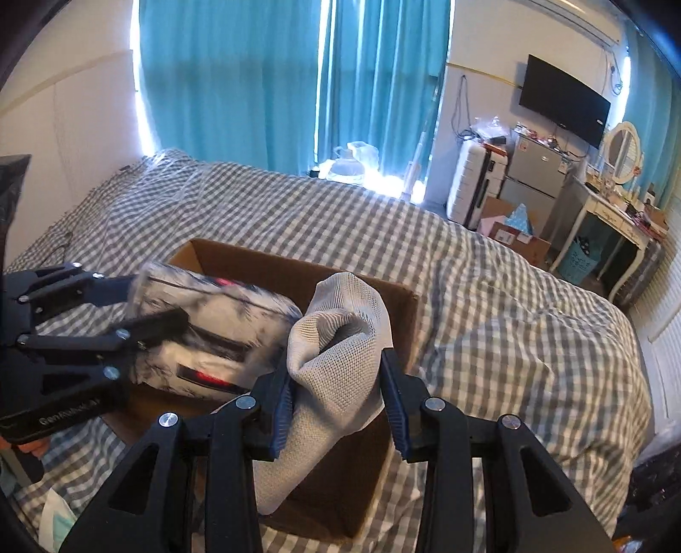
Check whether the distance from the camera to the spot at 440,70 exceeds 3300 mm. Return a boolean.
False
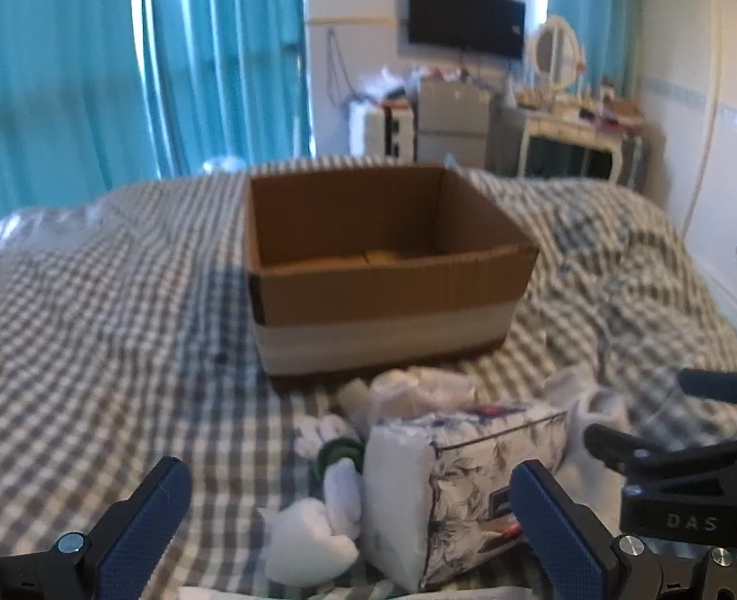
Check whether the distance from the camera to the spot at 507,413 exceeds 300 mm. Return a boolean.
False
